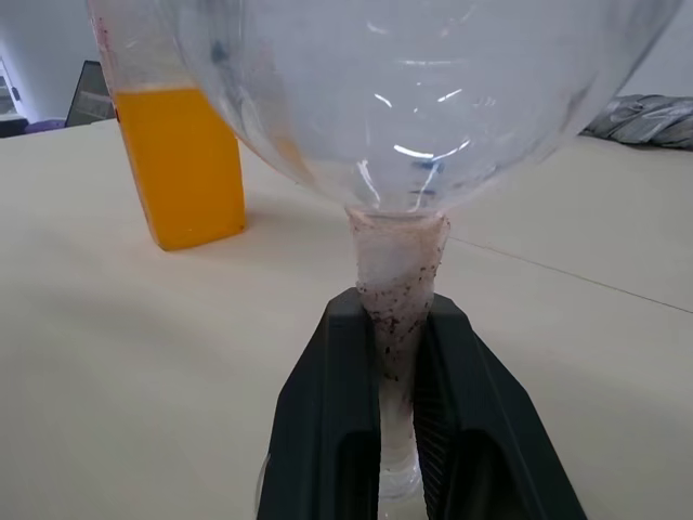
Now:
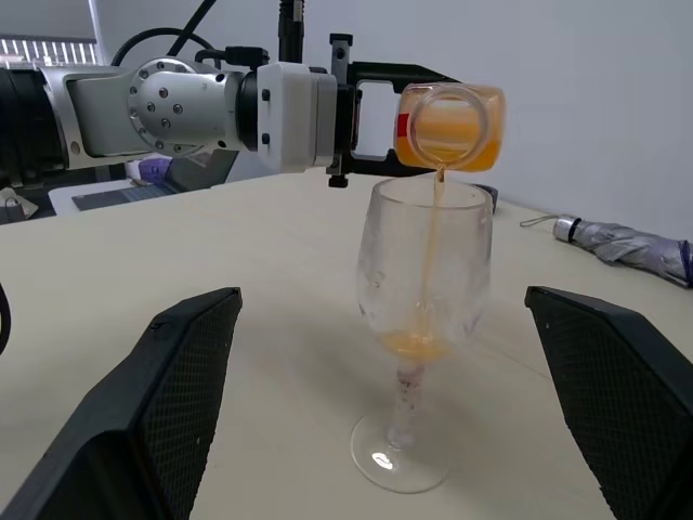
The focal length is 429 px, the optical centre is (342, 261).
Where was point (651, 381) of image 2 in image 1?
on the gripper
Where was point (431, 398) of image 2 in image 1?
hidden
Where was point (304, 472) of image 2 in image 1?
out of view
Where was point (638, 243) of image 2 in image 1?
[681, 110]
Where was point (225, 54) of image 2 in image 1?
out of view
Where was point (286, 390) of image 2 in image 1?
[140, 374]
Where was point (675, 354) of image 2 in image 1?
on the gripper
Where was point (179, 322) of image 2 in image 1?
on the gripper
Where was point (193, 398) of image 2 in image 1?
on the gripper
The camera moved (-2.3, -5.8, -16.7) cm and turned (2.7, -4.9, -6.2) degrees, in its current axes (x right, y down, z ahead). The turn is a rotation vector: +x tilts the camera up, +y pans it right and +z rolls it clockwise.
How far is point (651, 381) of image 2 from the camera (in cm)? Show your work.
Same point in image 1: it moves with the camera, so can't triangulate
Depth by eye ≈ 6.3 cm
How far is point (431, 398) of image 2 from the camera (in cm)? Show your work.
Same point in image 1: hidden, so can't triangulate
Depth by eye ≈ 32.7 cm
